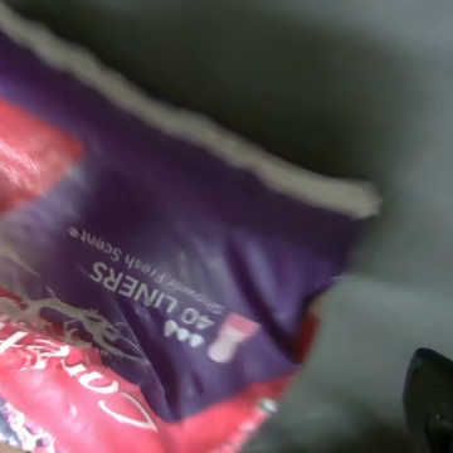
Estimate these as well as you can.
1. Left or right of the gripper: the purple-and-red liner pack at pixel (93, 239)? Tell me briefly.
The purple-and-red liner pack at pixel (93, 239)? left.
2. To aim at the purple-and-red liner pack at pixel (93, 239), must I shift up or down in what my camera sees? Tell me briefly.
Looks like up.
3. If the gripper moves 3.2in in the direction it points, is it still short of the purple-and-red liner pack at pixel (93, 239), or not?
no
